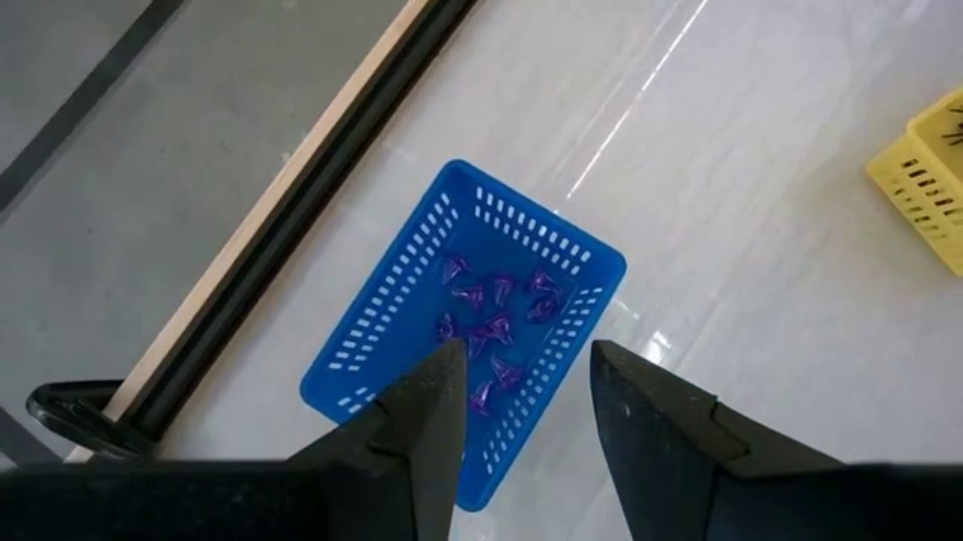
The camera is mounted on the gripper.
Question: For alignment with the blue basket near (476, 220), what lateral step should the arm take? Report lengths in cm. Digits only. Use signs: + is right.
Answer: -1.7

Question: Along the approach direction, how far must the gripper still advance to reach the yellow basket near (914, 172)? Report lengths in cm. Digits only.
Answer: 18.4

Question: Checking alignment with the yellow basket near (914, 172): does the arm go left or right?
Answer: right

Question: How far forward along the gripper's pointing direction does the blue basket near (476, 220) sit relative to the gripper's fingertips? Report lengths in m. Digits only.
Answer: 0.208

